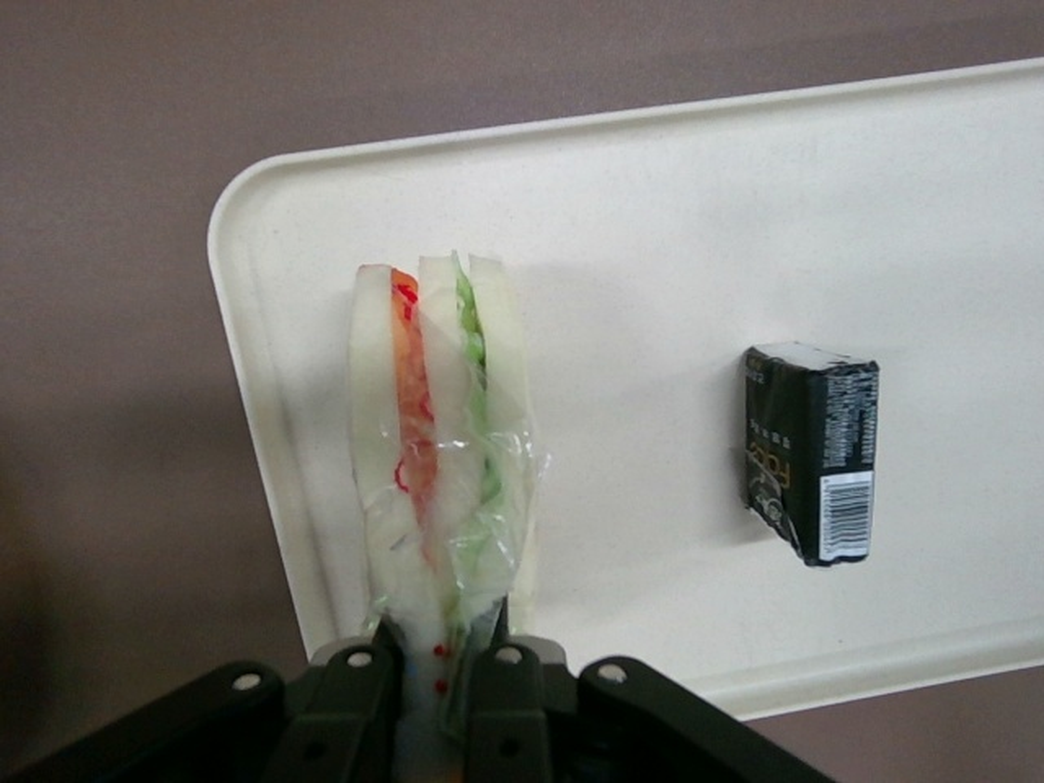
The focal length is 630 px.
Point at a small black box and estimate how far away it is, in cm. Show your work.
Position in the image: (809, 395)
Edges: (811, 348), (811, 565)
Size in pixels = 565 - 348 = 217 px
True size ~ 7.9 cm
Depth = focal length * true size / size in pixels = 630 * 7.9 / 217 = 22.9 cm
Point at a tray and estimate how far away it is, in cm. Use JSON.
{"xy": [853, 219], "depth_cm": 25.5}
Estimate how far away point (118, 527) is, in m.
0.260
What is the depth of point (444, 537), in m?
0.134
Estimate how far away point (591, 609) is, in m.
0.286
